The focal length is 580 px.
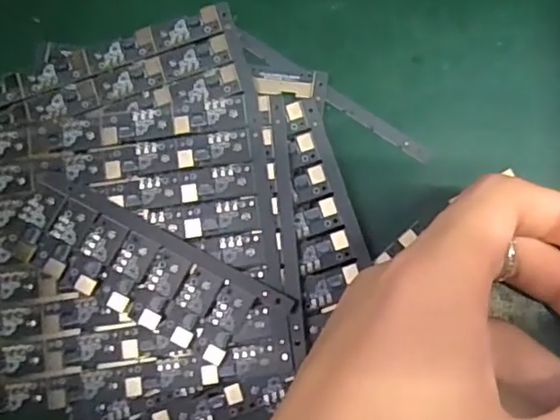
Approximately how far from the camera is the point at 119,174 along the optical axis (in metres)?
0.213

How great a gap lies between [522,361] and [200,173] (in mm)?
125

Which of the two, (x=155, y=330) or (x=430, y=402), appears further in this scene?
(x=155, y=330)

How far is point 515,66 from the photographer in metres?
0.203

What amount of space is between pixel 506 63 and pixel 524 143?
0.103 ft

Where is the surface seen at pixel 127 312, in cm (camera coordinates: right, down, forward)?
(-4.9, 3.4, 20.4)

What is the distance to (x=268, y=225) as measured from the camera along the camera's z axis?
20.0 centimetres

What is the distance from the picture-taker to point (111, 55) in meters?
0.227

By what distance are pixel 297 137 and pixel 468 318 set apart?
9.7 cm

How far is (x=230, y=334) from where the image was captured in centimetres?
19.6

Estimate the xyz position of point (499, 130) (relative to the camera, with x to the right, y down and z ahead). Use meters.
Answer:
(0.080, -0.029, 0.200)

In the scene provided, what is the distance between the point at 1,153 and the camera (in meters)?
0.223

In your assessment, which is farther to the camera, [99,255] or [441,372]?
[99,255]

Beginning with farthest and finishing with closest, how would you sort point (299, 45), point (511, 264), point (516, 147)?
point (299, 45), point (516, 147), point (511, 264)

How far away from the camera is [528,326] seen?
191 millimetres

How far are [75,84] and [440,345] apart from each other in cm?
16.7

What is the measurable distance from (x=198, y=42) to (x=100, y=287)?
0.308ft

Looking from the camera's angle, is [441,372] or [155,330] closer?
[441,372]

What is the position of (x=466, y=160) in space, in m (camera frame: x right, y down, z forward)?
(0.068, -0.018, 0.201)

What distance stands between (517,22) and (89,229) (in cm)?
17.1

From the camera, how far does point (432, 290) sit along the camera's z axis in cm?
13.7

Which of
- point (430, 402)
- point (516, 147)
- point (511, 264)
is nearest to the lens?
point (430, 402)

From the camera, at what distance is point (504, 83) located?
0.203 meters
